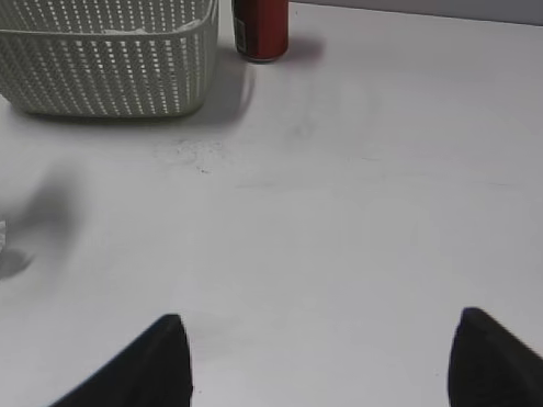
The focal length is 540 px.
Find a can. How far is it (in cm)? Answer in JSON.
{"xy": [260, 29], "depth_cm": 52.2}
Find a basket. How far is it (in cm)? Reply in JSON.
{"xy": [98, 65], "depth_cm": 42.2}
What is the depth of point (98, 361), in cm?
33.4
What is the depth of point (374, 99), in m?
0.526
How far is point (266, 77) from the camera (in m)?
0.541
